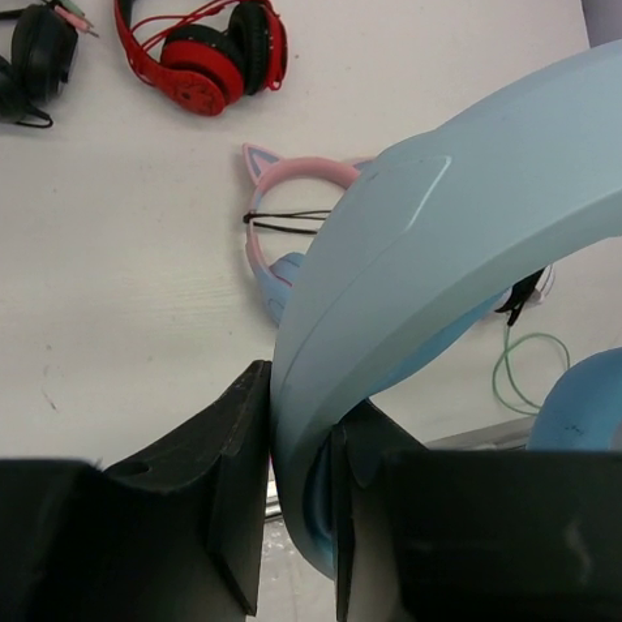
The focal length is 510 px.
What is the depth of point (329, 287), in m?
0.096
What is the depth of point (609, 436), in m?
0.178
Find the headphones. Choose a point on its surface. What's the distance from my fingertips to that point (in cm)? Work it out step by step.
Where the fingertips would meet: pixel (299, 372), depth ≈ 14.9 cm
Headphones: pixel (206, 67), depth ≈ 49.0 cm
Forward = object depth − fingertip depth = 49.0 − 14.9 = 34.1 cm
Right of the fingertips ≈ -10.3 cm
Down from the fingertips ≈ -25.7 cm
Total distance = √(forward² + right² + down²) = √(34.1² + (-10.3)² + (-25.7)²) = 43.9 cm
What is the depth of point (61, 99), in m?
0.508
